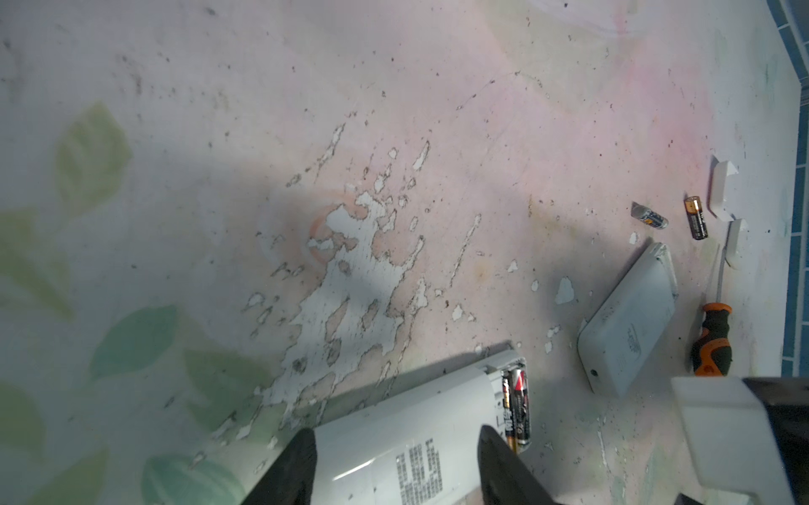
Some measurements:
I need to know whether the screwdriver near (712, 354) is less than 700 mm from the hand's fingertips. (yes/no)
yes
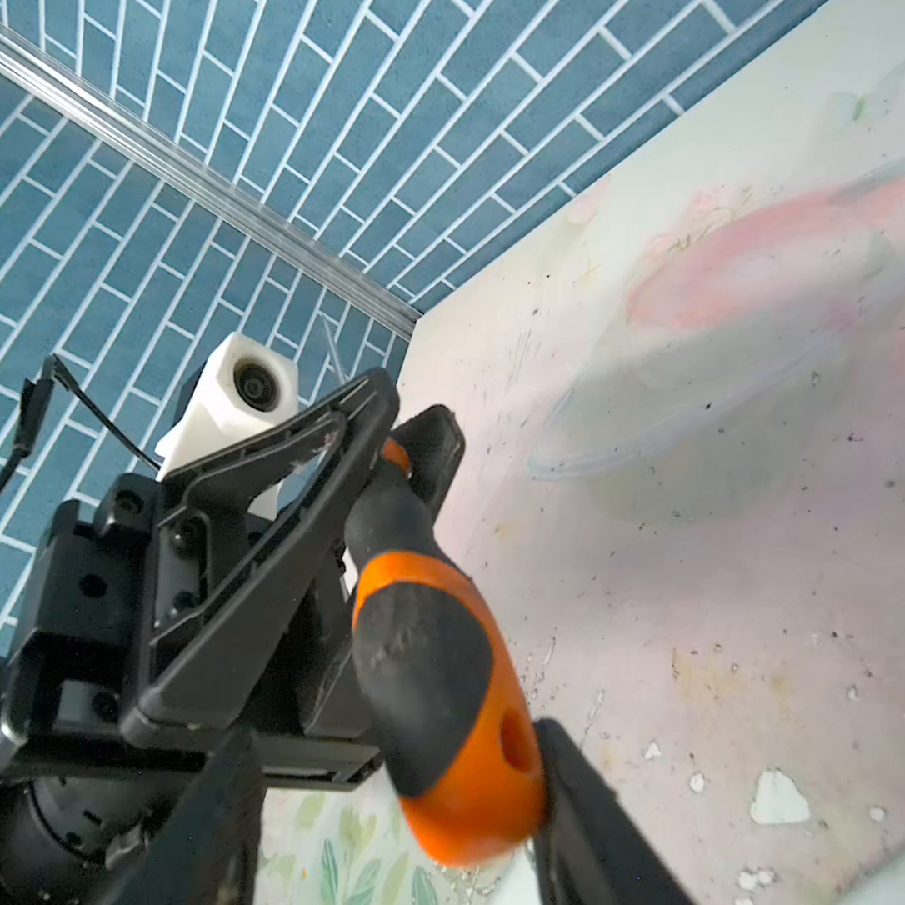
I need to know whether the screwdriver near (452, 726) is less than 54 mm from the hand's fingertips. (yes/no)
yes
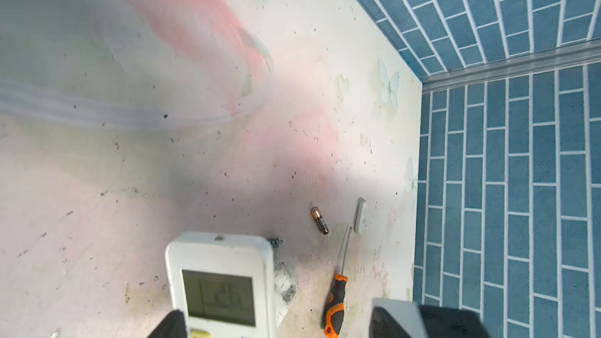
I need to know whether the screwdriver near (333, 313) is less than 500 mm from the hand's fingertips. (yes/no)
yes
